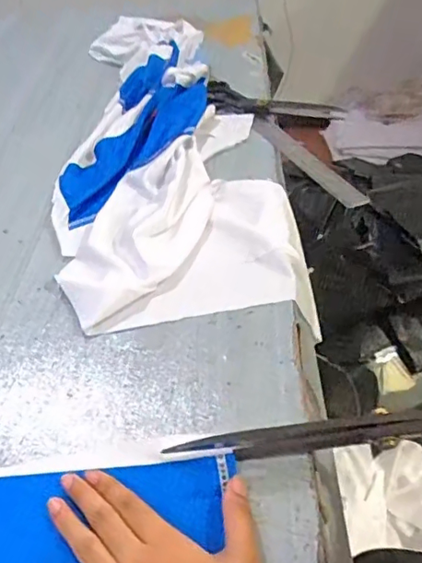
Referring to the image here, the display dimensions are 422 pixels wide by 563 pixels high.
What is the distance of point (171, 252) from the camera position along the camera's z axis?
545 millimetres

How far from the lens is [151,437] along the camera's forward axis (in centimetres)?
40.0

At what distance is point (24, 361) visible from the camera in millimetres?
461

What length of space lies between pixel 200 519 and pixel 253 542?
0.119 feet

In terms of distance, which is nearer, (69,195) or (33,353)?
(33,353)

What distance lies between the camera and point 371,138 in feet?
5.682

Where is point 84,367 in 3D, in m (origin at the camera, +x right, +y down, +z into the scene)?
(-0.106, 0.072, 0.453)

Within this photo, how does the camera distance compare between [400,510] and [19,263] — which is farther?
[400,510]

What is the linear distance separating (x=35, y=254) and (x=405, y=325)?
695 mm

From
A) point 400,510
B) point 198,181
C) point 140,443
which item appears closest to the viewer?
point 140,443

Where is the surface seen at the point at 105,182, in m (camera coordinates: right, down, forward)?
(-0.129, -0.121, 0.654)

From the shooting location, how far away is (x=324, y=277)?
101.4cm

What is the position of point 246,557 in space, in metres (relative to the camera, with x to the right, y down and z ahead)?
(0.019, 0.154, 0.312)

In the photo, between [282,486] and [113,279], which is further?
[113,279]

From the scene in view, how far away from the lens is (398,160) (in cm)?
133.1

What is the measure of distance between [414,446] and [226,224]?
59.8cm

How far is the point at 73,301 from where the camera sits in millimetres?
504

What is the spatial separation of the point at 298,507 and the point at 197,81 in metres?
0.640

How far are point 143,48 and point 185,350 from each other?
2.086ft

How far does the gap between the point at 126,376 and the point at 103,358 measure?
0.029 metres

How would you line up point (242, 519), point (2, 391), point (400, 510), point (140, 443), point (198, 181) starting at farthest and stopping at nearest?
1. point (400, 510)
2. point (198, 181)
3. point (2, 391)
4. point (140, 443)
5. point (242, 519)

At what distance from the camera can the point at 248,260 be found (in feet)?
1.752

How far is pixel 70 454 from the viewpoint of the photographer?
395mm
